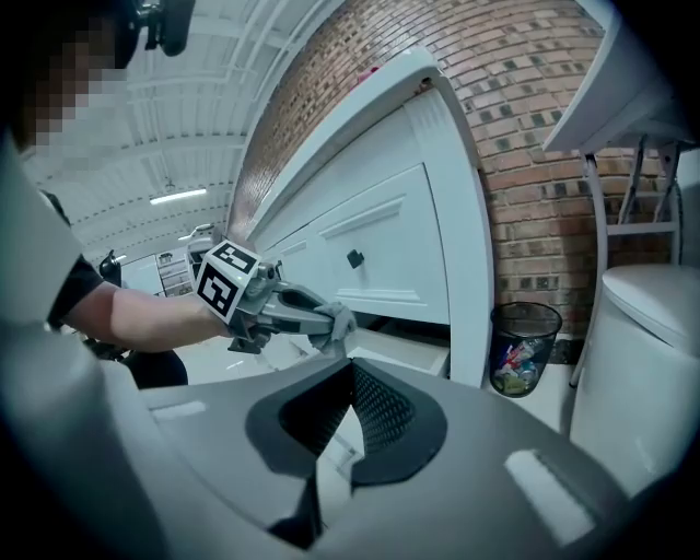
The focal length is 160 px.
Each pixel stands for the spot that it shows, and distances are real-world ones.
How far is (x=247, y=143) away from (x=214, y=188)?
2095 millimetres

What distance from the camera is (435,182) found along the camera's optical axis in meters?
0.167

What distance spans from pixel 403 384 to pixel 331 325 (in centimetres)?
16.5

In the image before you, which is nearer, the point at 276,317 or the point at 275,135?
the point at 276,317

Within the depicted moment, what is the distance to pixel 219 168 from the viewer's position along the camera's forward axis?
2504mm

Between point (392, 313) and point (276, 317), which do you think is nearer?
point (276, 317)

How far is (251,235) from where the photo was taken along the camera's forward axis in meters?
0.713

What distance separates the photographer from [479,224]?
14.9cm

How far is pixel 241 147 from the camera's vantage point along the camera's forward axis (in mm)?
2044

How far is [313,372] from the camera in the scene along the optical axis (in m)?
0.086

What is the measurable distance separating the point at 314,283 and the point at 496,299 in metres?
0.647

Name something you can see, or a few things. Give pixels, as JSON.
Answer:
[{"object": "brick wall", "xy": [525, 120]}, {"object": "dark mesh waste bin", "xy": [525, 347]}]

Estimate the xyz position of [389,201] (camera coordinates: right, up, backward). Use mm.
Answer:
(53, 107, -219)

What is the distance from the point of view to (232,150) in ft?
7.110

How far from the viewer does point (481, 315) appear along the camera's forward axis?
0.564ft

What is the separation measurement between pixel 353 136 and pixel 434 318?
0.309 meters

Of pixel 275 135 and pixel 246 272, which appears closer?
pixel 246 272

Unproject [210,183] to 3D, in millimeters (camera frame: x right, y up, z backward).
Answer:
(-3272, 2186, -2811)
